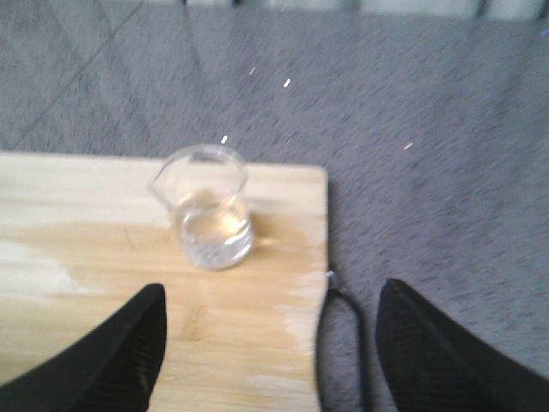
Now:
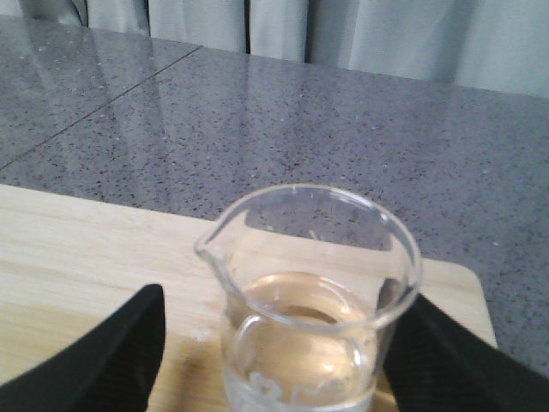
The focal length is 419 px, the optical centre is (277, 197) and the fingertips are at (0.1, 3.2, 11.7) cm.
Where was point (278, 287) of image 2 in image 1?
[194, 198]
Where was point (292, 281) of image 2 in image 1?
[200, 193]
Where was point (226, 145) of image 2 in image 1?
[175, 97]
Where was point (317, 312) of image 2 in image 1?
[216, 204]
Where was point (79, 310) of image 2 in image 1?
[101, 220]
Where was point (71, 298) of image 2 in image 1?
[94, 215]
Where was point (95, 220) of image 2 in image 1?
[93, 169]
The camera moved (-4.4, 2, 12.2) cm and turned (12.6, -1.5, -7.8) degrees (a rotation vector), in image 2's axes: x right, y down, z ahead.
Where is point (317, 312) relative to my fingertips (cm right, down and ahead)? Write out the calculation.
In image 1: (216, 204)
Lens distortion: small
Corrected for the turn = (216, 204) rotated by (-12.6, 1.5, 7.8) degrees = (219, 290)
Parallax in x = 219 - 317 = -98 px
Pixels from centre = 219 - 277 = -58 px
Depth = (focal length · move right - pixels from centre · move ahead) / parallax = (419 · (-4.4) - (-58) · 12.2) / (-98) = (-1843.6 - (-707.6)) / (-98) = -1136 / (-98) = 11.6 cm
Right of the camera = (x - centre x) · depth / focal length = (317 - 277) · 11.6 / 419 = 1.1 cm
Down from the camera = (y - centre y) · depth / focal length = (312 - 197) · 11.6 / 419 = 3.2 cm
From the fingertips = (right, down, depth) - fingertips = (1.1, 3.2, 11.6) - (0.1, 3.2, 11.7) = (1.0, 0.0, -0.1) cm
Would closing now pinch that exact spot? yes
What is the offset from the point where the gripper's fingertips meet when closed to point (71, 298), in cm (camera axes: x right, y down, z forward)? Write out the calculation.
In image 1: (94, 215)
Lens distortion: small
Corrected for the turn = (94, 215) rotated by (-12.6, 1.5, 7.8) degrees = (95, 284)
Parallax in x = 95 - 71 = 24 px
Pixels from centre = 95 - 277 = -182 px
Depth = (focal length · move right - pixels from centre · move ahead) / parallax = (419 · (-4.4) - (-182) · 12.2) / 24 = (-1843.6 - (-2220.4)) / 24 = 376.8 / 24 = 15.7 cm
Right of the camera = (x - centre x) · depth / focal length = (71 - 277) · 15.7 / 419 = -7.7 cm
Down from the camera = (y - centre y) · depth / focal length = (298 - 197) · 15.7 / 419 = 3.8 cm
From the fingertips = (right, down, depth) - fingertips = (-7.7, 3.8, 15.7) - (0.1, 3.2, 11.7) = (-7.8, 0.6, 4.0) cm
Would closing now pinch that exact spot? no
